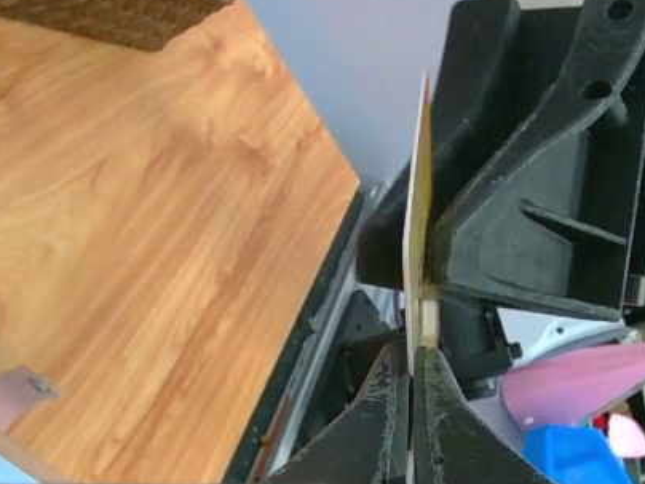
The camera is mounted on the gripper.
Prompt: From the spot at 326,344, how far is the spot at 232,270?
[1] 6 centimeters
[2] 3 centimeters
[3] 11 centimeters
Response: 3

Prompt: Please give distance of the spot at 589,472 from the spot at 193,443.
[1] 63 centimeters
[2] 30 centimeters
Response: 1

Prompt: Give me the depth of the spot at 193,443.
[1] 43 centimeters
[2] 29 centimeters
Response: 1

